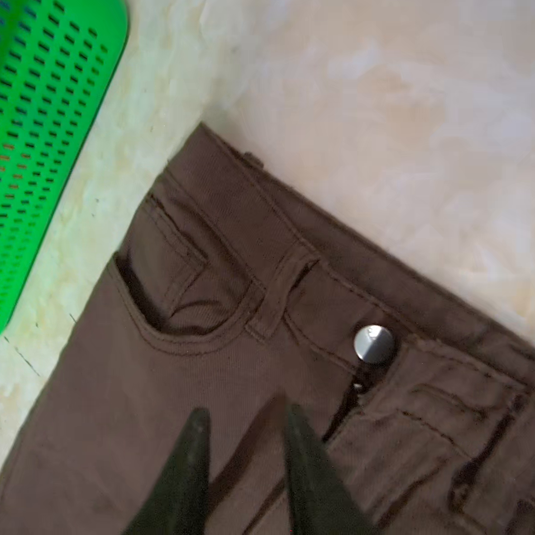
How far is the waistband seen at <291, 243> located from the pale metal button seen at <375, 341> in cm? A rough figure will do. 6 cm.
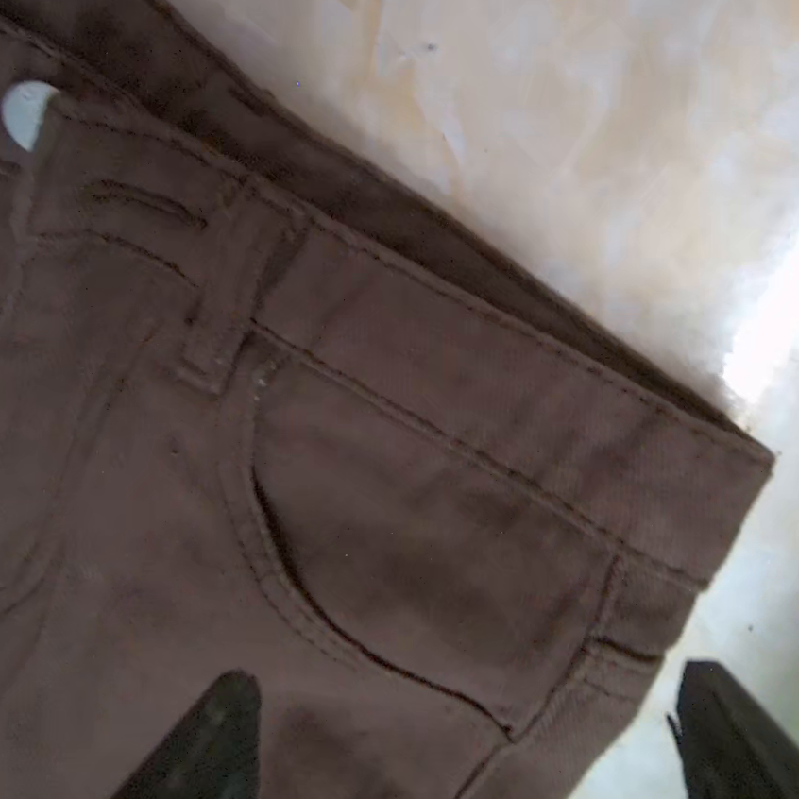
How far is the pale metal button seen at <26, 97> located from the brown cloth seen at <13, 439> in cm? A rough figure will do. 9 cm.
